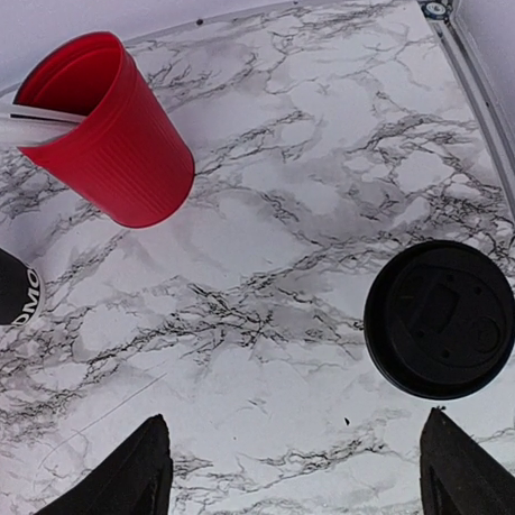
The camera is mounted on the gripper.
In the image, which direction should the red cup @ (110, 134) be nudged to increase its distance from the coffee @ (440, 319), right or left?

Left.

Should an alarm that triggers when the coffee @ (440, 319) is right of the gripper in the camera view stay silent?

No.

